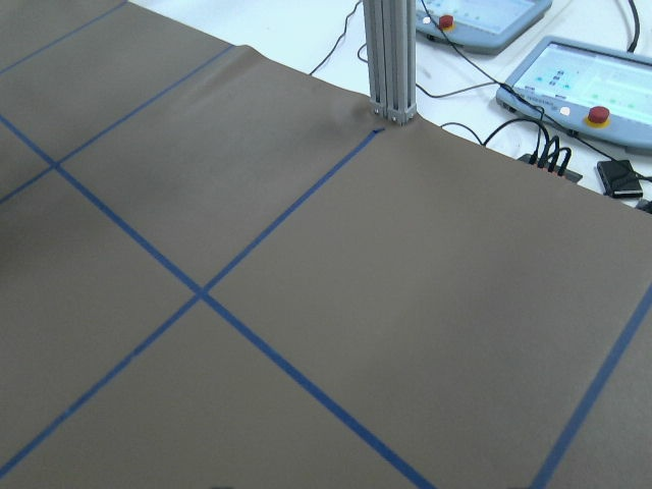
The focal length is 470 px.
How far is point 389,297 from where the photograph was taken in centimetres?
54.0

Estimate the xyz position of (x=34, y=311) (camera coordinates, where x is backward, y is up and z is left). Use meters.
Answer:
(-0.600, -0.087, 0.374)

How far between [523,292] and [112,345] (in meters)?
0.474

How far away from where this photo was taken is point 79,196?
0.735 m

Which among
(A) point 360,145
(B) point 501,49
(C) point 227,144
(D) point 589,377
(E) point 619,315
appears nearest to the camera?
(D) point 589,377

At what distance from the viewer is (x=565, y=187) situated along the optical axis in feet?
1.999

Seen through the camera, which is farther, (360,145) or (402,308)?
(360,145)

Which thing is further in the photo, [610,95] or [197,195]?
[610,95]

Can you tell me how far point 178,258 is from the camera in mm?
623

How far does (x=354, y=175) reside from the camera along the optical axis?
67.8cm

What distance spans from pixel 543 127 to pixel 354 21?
0.563 m

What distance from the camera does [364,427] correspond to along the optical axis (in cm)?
45.3

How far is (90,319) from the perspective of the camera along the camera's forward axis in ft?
1.902

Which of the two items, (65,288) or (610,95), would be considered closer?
(65,288)

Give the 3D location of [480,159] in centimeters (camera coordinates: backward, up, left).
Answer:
(-66.3, 11.7, -21.5)

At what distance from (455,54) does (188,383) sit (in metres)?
0.847

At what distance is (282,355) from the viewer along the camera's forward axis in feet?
1.685

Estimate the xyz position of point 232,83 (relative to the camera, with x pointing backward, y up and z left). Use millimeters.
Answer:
(-883, 300, 177)

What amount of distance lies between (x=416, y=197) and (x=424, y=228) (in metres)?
0.057

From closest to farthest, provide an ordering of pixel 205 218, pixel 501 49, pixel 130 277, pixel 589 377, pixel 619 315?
pixel 589 377 → pixel 619 315 → pixel 130 277 → pixel 205 218 → pixel 501 49

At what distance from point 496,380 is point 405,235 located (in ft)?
0.678

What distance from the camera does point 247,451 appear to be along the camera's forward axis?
1.487 ft

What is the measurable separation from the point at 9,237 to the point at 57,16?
804 mm
